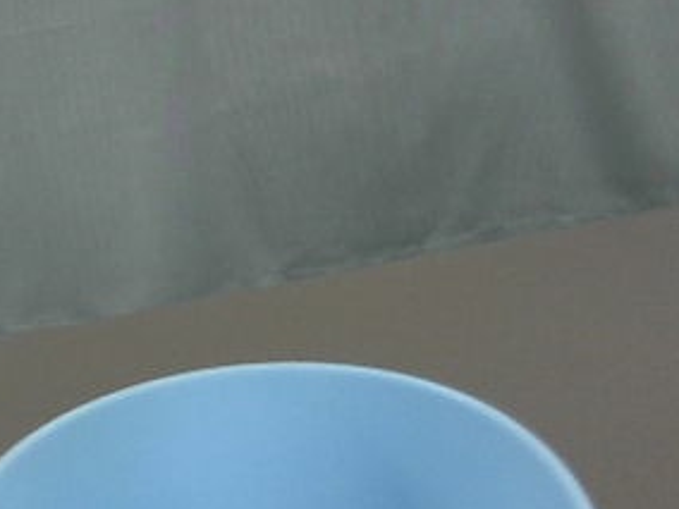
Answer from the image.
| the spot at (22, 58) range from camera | 1003 millimeters |
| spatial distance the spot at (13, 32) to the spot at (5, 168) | 130 millimeters |
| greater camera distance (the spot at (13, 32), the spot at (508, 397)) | The spot at (13, 32) |
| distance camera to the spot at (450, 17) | 1048 millimeters |
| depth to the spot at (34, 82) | 1009 millimeters |
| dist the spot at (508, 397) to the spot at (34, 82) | 748 millimeters |
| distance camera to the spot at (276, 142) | 1059 millimeters |
